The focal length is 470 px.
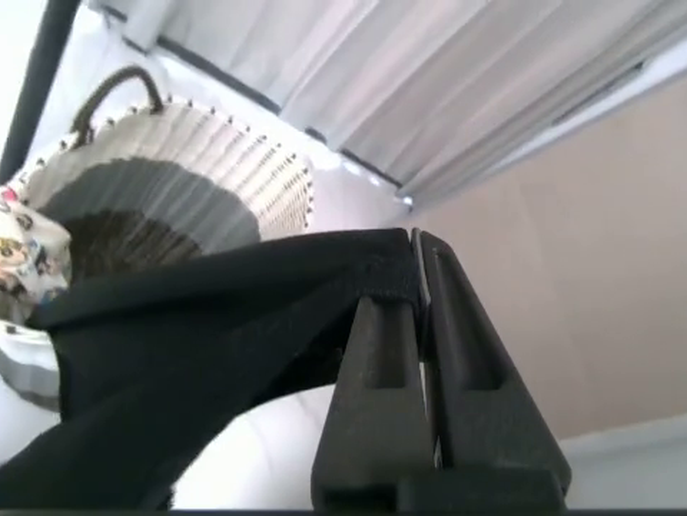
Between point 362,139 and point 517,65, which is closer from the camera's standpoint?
point 517,65

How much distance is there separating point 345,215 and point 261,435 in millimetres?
804

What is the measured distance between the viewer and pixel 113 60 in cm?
123.5

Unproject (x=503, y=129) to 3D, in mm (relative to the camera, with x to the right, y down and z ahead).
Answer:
(572, -458, 1625)

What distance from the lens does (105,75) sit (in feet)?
3.924

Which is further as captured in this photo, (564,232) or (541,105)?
(541,105)

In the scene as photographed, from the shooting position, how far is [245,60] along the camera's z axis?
1.422m

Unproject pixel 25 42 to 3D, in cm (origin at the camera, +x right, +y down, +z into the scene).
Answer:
(-72.1, -49.0, 108.8)

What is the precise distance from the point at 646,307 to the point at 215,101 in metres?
1.269

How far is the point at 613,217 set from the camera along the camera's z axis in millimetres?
1045

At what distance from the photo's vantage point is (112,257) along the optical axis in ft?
3.065

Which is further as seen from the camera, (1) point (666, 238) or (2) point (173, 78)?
(2) point (173, 78)

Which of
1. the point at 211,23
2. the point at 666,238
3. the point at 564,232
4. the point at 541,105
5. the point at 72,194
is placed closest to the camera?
the point at 72,194

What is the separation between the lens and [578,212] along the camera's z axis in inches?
43.70

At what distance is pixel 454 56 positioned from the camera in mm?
1419

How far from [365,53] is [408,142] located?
1.334 feet

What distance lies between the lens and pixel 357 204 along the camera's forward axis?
167.5 cm

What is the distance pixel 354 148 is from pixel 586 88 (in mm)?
816

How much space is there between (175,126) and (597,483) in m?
1.040

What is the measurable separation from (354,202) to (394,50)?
0.522 metres

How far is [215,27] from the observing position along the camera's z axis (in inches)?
52.38

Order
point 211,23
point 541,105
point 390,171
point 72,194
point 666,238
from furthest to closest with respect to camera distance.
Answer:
1. point 390,171
2. point 541,105
3. point 211,23
4. point 666,238
5. point 72,194

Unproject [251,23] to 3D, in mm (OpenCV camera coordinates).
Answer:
(-260, -665, 1330)
